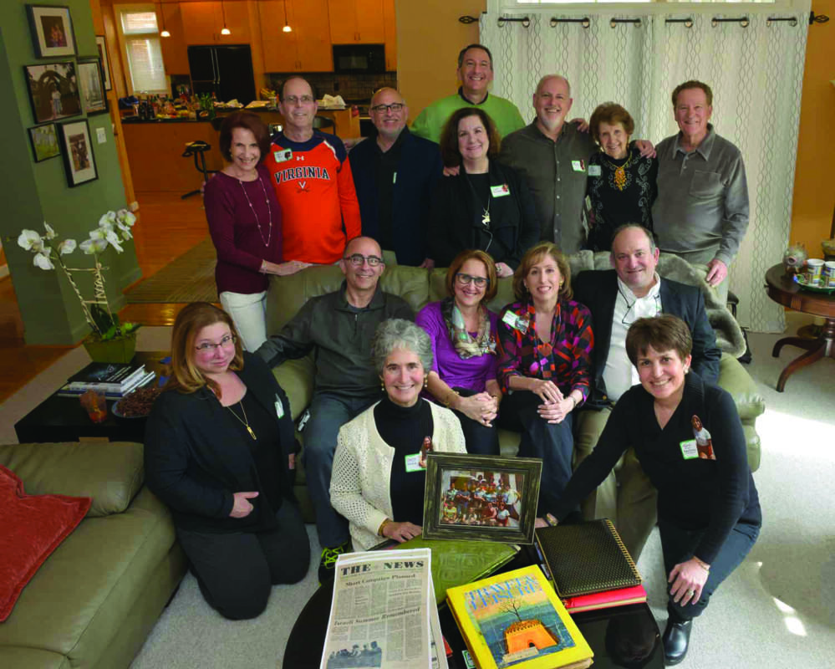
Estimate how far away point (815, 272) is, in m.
3.578
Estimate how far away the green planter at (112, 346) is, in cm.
310.7
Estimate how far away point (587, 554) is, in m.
1.856
